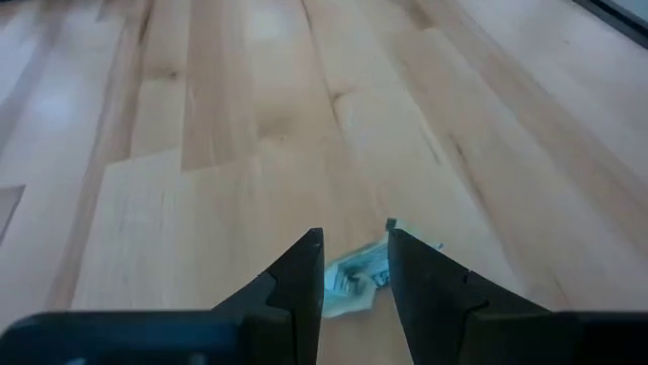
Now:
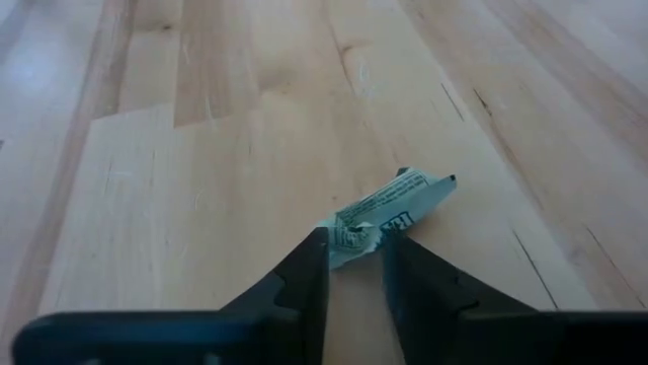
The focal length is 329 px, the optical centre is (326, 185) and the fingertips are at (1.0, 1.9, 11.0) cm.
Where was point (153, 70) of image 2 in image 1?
[161, 117]
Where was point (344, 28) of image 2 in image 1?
[335, 76]
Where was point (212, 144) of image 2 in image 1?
[216, 188]
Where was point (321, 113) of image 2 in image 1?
[314, 158]
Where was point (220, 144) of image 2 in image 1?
[223, 188]
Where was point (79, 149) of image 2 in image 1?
[95, 193]
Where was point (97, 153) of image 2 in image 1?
[112, 197]
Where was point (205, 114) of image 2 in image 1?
[209, 159]
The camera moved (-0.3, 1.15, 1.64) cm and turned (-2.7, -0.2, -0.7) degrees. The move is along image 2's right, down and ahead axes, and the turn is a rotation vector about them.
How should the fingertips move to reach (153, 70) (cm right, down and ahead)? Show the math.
In image 1: (161, 117)
Lens distortion: small
With the camera's turn undone = (161, 117) rotated by (2.7, 0.2, 0.7) degrees = (162, 99)
Shift in y = 99 − 70 = 29 px
Pixels from centre = 99 − 185 = -86 px
Depth = (focal length × move down − pixels from centre × move ahead) / shift = (329 × 1.15 − (-86) × 1.64) / 29 = (378.35 − (-141.04)) / 29 = 519.39 / 29 = 17.9 cm
Right of the camera = (x − centre x) × depth / focal length = (153 − 326) × 17.9 / 329 = -9.4 cm
Down from the camera = (y − centre y) × depth / focal length = (70 − 185) × 17.9 / 329 = -6.3 cm
Offset = (right, down, depth) − fingertips = (-9.4, -6.3, 17.9) − (1.0, 1.9, 11.0) = (-10.4, -8.2, 6.9) cm
Between the fingers? no
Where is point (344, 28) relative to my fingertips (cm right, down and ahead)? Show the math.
In image 1: (335, 76)
Lens distortion: small
With the camera's turn undone = (335, 76) rotated by (2.7, 0.2, 0.7) degrees = (338, 59)
Shift in y = 59 − 28 = 31 px
Pixels from centre = 59 − 185 = -126 px
Depth = (focal length × move down − pixels from centre × move ahead) / shift = (329 × 1.15 − (-126) × 1.64) / 31 = (378.35 − (-206.64)) / 31 = 584.99 / 31 = 18.9 cm
Right of the camera = (x − centre x) × depth / focal length = (344 − 326) × 18.9 / 329 = 1.0 cm
Down from the camera = (y − centre y) × depth / focal length = (28 − 185) × 18.9 / 329 = -9.0 cm
Offset = (right, down, depth) − fingertips = (1.0, -9.0, 18.9) − (1.0, 1.9, 11.0) = (0.0, -10.9, 7.9) cm
Between the fingers? no
